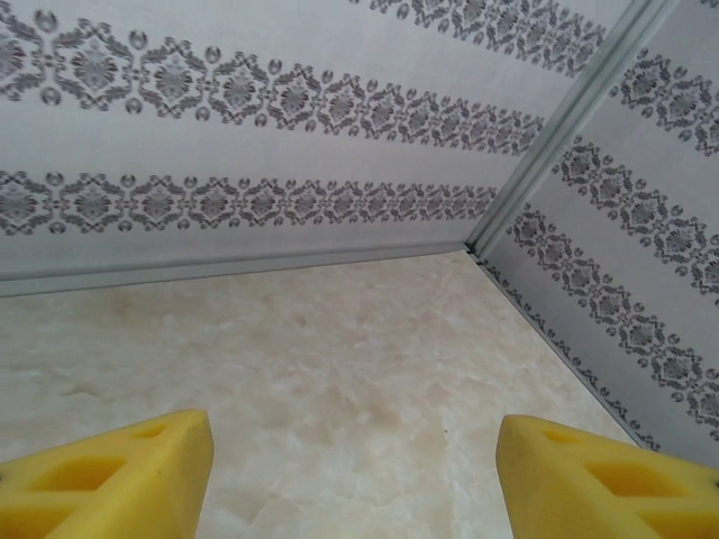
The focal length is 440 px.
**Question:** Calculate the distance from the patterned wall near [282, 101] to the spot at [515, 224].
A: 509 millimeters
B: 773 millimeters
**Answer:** A

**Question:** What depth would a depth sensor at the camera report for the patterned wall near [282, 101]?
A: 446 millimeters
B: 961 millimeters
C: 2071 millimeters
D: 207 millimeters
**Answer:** A

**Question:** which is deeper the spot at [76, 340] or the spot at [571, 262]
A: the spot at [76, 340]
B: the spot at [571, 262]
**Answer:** B

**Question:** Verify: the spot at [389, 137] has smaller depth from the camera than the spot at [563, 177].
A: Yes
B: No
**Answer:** A

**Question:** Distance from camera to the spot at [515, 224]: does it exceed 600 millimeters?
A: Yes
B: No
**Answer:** A

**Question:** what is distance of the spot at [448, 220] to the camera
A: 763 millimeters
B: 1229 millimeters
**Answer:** A

